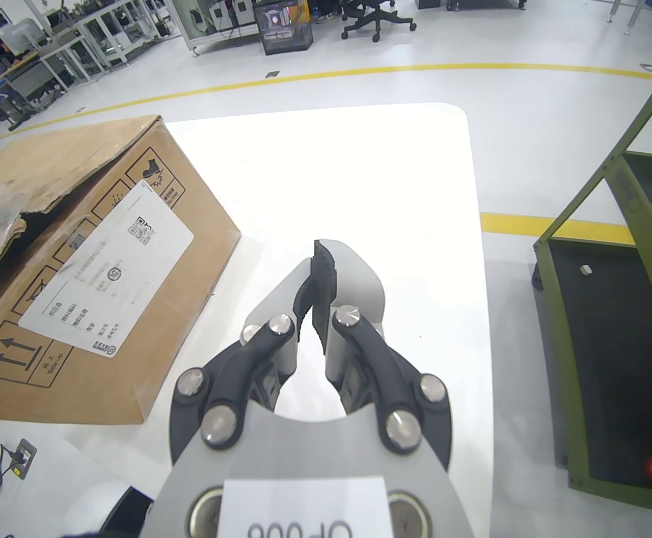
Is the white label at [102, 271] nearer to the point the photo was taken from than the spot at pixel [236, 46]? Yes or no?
yes
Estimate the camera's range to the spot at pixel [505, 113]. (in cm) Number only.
130.0
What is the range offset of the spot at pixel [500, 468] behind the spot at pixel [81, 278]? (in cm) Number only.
41.0
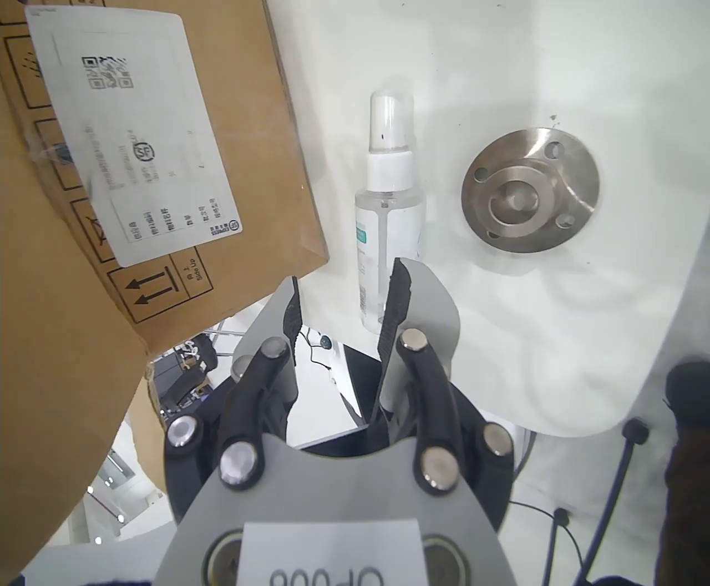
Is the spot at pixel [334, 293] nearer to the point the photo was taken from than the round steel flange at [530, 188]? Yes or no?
no
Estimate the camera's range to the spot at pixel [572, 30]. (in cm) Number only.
8.4
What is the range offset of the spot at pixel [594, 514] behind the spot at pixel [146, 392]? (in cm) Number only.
58.5
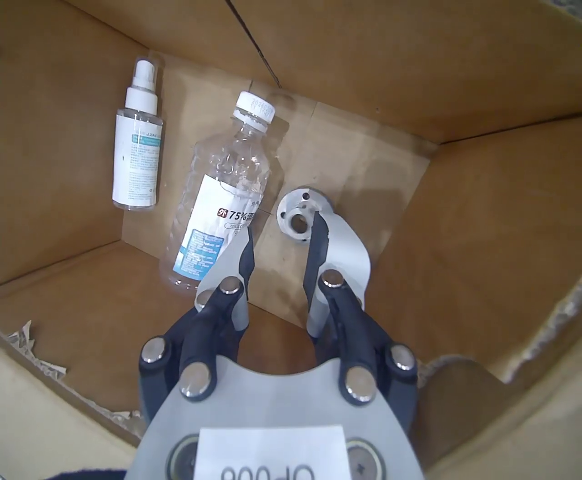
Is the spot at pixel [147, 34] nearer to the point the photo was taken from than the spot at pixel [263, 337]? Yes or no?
yes
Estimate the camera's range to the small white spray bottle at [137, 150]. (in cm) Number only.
20.9
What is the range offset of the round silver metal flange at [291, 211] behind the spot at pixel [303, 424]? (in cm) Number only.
14.0
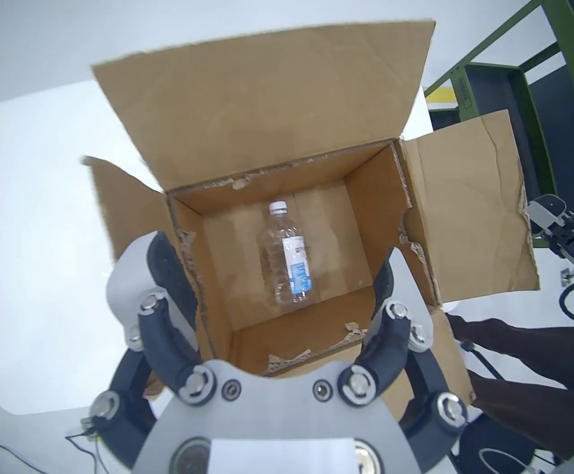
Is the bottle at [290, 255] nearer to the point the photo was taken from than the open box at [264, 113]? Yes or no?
no
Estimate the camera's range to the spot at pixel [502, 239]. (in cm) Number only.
25.5
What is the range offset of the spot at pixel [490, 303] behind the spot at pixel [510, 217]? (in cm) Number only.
98.6
